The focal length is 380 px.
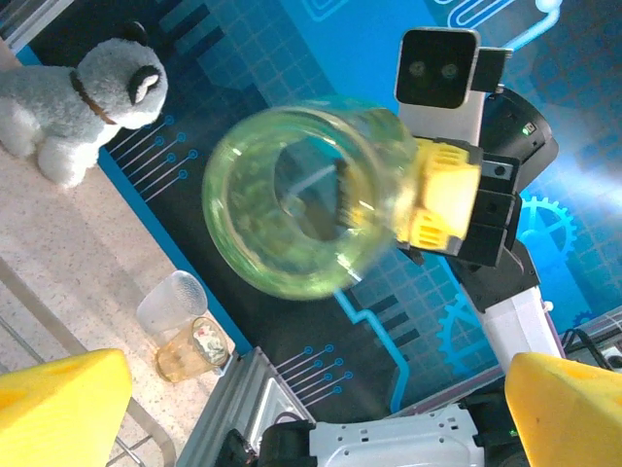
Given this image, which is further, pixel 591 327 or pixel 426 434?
pixel 591 327

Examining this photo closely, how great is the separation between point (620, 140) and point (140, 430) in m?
0.833

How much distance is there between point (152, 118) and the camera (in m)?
0.543

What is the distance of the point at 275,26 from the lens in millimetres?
631

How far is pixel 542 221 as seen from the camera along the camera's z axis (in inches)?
26.34

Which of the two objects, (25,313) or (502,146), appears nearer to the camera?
(502,146)

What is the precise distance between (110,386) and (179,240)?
0.692 meters

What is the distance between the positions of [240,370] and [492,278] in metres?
0.533

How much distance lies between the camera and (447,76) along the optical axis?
215 millimetres

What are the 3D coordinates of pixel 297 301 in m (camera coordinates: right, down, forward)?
(-0.026, 0.136, 0.756)

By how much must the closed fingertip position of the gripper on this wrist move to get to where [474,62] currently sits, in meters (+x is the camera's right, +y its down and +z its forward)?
(0.090, -0.129, 0.116)

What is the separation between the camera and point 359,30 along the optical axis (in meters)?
0.618

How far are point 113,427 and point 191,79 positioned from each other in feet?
2.234

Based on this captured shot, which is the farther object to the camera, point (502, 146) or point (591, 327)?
point (591, 327)

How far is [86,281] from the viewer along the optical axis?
49.1cm

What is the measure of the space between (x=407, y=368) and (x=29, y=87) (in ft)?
2.564

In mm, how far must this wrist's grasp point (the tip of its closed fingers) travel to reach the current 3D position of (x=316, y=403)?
791

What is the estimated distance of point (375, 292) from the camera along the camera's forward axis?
2.419 ft

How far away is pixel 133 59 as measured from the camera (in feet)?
1.555

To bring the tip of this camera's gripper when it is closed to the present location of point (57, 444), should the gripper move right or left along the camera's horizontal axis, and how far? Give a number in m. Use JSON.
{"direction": "left", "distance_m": 0.049}

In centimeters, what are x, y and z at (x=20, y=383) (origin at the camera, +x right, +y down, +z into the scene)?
(-5.6, 2.9, 7.3)

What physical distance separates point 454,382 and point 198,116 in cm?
72.5

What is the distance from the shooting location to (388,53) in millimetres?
622

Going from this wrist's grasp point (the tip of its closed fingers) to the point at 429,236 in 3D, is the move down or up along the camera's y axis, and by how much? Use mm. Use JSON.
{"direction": "up", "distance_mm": 32}

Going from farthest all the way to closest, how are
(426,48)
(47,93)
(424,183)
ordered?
(47,93) > (426,48) > (424,183)

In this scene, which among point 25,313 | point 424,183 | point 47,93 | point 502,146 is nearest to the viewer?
point 424,183

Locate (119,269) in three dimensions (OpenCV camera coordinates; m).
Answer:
(-0.284, 0.053, 0.556)
